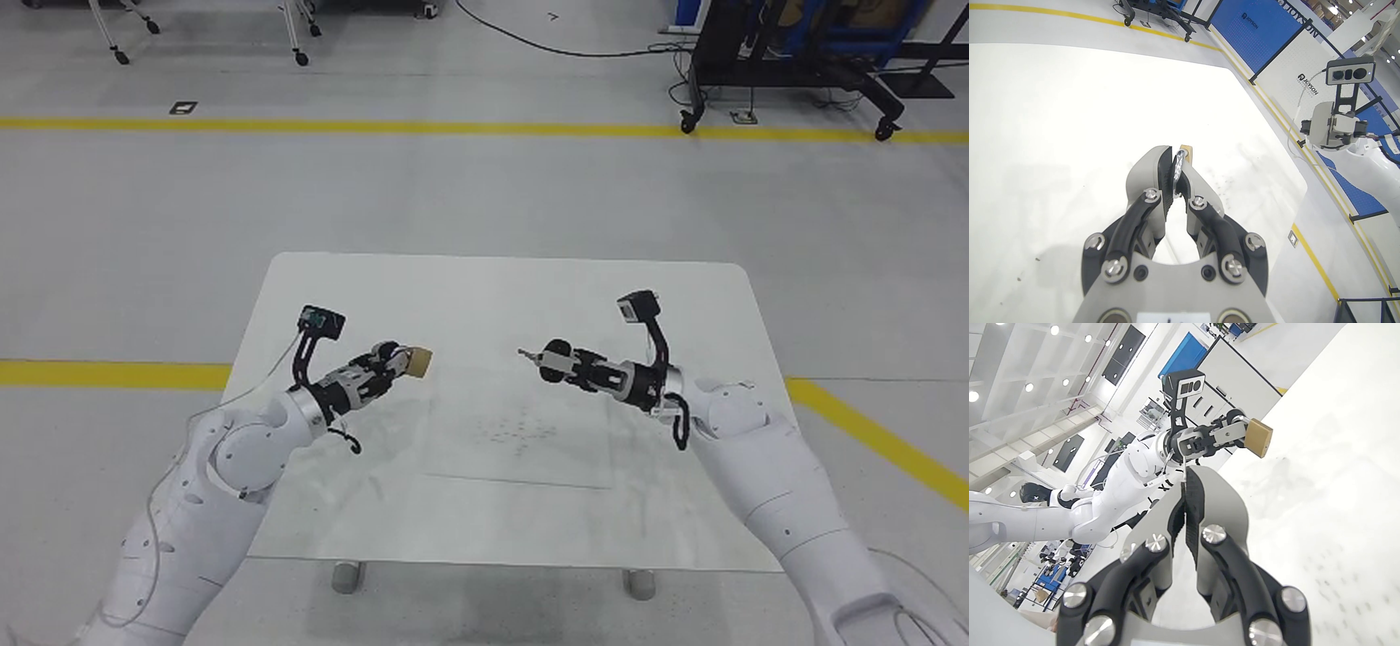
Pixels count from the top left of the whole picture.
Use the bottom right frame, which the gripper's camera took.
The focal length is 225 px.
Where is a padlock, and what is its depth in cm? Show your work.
Position in the image: (1259, 437)
Edges: (1251, 451), (1263, 423)
Span in the image = √((1263 - 1251)² + (451 - 423)²) = 30 px
Real span ≈ 3.9 cm
Depth = focal length · real span / span in the image = 225 · 3.9 / 30 = 29.2 cm
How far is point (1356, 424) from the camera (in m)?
0.33
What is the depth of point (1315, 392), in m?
0.47
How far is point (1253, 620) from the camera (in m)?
0.06
